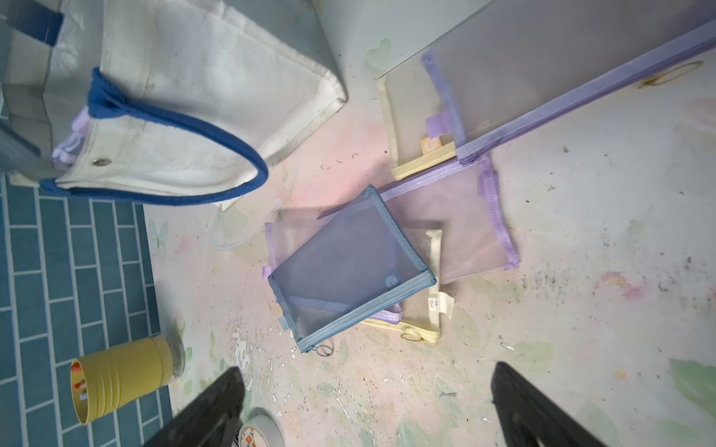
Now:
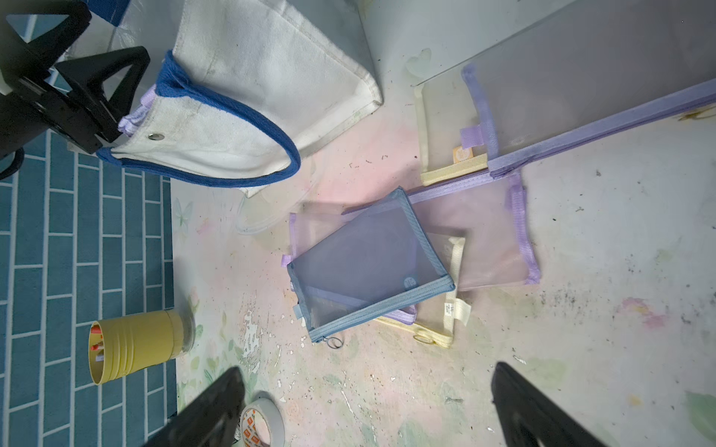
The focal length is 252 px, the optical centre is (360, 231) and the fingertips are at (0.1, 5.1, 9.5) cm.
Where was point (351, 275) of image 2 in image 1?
[332, 280]
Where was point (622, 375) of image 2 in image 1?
[607, 350]
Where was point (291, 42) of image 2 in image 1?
[237, 45]
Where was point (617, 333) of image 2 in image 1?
[599, 308]
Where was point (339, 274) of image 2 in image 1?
[321, 280]
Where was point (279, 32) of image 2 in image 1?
[221, 36]
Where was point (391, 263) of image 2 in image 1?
[370, 263]
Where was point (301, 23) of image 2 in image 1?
[245, 24]
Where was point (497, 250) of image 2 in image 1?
[474, 238]
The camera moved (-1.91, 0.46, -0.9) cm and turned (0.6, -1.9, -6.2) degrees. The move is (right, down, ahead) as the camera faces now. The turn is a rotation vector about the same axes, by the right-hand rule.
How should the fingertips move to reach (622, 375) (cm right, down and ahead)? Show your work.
In image 1: (607, 350)
Lens distortion: small
With the camera's turn undone = (607, 350) rotated by (-0.6, 1.9, 6.2) degrees = (610, 385)
Parallax in x = 610 - 622 = -12 px
Pixels from centre = 610 - 360 = 250 px
Depth = (focal length * move right - pixels from centre * move ahead) / parallax = (252 * (-1.91) - 250 * (-0.9)) / (-12) = (-481.32 - (-225)) / (-12) = -256.32 / (-12) = 21.4 cm
Right of the camera: about 22.2 cm
Down from the camera: about 11.5 cm
From the fingertips = (right, down, depth) - fingertips = (22.2, 11.5, 21.4) - (0.1, 5.1, 9.5) = (22.1, 6.4, 11.9) cm
Between the fingers? no
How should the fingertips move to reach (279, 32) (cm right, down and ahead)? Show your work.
In image 1: (221, 36)
Lens distortion: small
With the camera's turn undone = (221, 36) rotated by (-0.6, 1.9, 6.2) degrees = (254, 30)
Parallax in x = 254 - 279 = -25 px
Pixels from centre = 254 - 360 = -106 px
Depth = (focal length * move right - pixels from centre * move ahead) / parallax = (252 * (-1.91) - (-106) * (-0.9)) / (-25) = (-481.32 - 95.4) / (-25) = -576.72 / (-25) = 23.1 cm
Right of the camera: about -7.5 cm
Down from the camera: about -17.0 cm
From the fingertips = (right, down, depth) - fingertips = (-7.5, -17.0, 23.1) - (0.1, 5.1, 9.5) = (-7.6, -22.1, 13.6) cm
Between the fingers? no
